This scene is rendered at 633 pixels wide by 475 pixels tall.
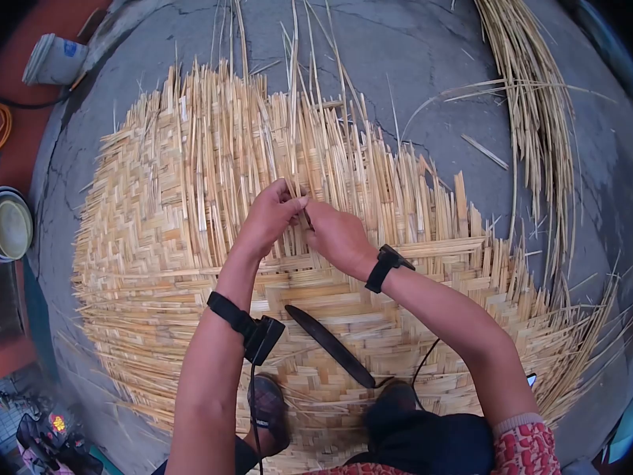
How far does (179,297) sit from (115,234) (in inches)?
12.87

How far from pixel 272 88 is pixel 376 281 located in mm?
449

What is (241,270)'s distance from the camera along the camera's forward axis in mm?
289

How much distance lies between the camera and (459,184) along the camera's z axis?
15.07 inches

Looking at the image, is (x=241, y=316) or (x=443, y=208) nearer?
(x=241, y=316)

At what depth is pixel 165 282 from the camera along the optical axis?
0.528 metres

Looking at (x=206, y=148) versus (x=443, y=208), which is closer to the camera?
(x=443, y=208)

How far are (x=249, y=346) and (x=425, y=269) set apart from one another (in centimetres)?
32.8

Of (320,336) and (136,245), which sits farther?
(136,245)

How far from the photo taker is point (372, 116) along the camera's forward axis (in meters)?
0.435

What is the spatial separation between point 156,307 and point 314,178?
0.529m

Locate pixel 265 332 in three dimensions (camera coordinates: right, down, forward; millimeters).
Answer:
(-67, 124, 297)

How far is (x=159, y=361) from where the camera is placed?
1.749 feet

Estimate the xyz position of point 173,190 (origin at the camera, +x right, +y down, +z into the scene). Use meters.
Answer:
(-0.346, -0.119, 0.509)

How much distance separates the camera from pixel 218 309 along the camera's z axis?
267mm

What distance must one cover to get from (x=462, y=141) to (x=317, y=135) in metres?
0.303

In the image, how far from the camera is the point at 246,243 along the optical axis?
0.975ft

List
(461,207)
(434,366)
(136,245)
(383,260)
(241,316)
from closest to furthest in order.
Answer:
(241,316), (383,260), (461,207), (434,366), (136,245)

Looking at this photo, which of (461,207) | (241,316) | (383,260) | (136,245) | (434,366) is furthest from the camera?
(136,245)

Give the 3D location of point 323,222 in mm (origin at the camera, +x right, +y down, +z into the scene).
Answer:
(10, -22, 361)

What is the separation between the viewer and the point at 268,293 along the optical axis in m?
0.465

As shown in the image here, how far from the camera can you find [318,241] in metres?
0.373

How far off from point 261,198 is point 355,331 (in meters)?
0.303
